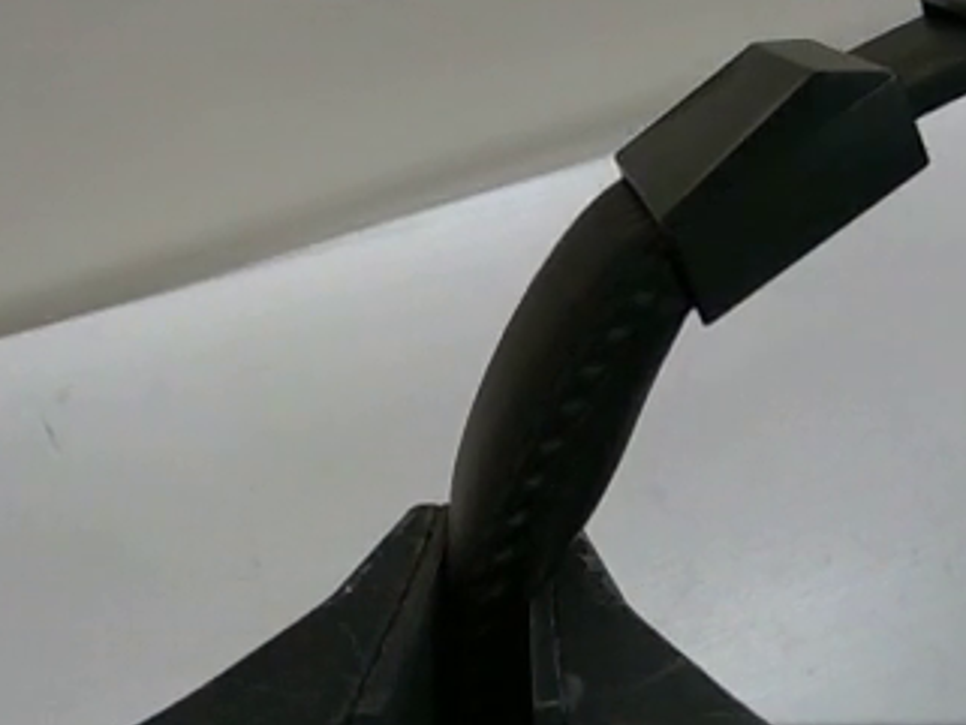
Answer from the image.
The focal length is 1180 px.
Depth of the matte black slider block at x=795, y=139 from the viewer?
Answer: 4 inches
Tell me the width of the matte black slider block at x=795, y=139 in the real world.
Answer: 1 inch
